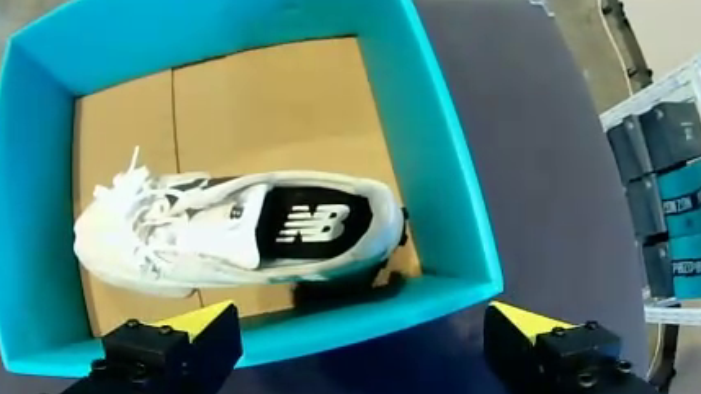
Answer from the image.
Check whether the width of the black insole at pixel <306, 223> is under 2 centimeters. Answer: no
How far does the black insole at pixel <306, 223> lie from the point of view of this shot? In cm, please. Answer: approximately 20.5 centimeters
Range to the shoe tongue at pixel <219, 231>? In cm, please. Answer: approximately 19.7 centimeters
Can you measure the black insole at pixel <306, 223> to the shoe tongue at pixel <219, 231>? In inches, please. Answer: approximately 2.1 inches
